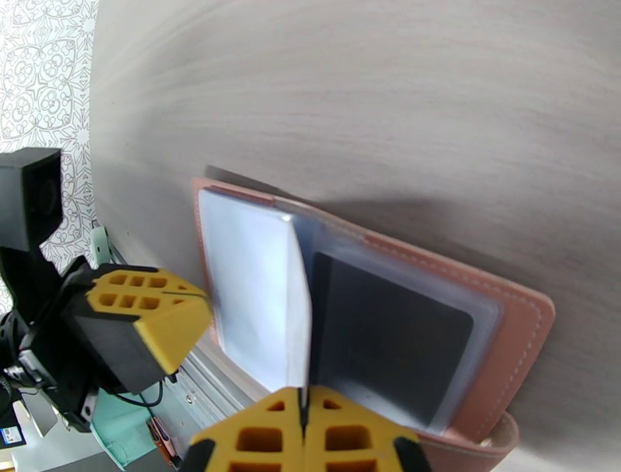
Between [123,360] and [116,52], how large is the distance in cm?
31.3

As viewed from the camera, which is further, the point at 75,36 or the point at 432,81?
the point at 75,36

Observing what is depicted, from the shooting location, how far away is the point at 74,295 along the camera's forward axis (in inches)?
5.39

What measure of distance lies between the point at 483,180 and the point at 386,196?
0.029 metres

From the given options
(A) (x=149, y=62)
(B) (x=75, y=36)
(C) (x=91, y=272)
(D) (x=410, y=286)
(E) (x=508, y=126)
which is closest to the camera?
(E) (x=508, y=126)

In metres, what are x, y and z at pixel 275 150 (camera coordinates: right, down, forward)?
(-0.013, -0.034, 0.120)

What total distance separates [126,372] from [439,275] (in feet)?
0.495

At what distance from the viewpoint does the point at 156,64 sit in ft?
0.599

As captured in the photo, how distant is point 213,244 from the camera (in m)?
0.153

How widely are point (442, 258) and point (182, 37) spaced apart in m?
0.180

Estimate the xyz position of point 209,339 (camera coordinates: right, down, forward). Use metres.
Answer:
(-0.070, 0.069, 0.214)

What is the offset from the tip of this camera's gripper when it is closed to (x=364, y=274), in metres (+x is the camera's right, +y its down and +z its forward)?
(0.014, -0.039, 0.009)

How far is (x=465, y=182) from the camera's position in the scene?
0.074 m

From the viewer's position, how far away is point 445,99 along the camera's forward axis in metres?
0.071

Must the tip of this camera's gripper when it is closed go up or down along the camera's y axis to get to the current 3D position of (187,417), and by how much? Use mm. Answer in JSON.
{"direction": "down", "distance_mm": 173}

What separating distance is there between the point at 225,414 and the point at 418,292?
8.99 inches

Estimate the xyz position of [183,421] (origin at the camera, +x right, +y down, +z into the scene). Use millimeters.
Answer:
(-172, 248, 368)

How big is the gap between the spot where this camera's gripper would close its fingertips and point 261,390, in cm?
10.1

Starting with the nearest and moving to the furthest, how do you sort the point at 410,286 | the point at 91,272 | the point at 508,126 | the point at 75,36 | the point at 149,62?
1. the point at 508,126
2. the point at 410,286
3. the point at 91,272
4. the point at 149,62
5. the point at 75,36

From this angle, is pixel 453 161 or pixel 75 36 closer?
pixel 453 161

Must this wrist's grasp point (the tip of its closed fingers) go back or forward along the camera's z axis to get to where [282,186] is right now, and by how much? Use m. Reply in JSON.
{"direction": "forward", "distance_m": 0.032}

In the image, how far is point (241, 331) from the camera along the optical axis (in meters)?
0.155

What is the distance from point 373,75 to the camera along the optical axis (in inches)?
3.27

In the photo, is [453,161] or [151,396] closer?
[453,161]

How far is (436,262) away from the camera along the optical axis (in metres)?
0.082

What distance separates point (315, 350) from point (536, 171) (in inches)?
3.88

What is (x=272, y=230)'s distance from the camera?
118 mm
